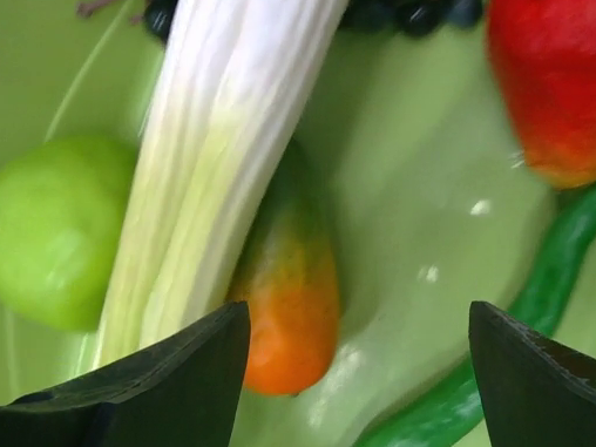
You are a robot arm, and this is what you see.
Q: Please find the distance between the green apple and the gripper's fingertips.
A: approximately 12.2cm
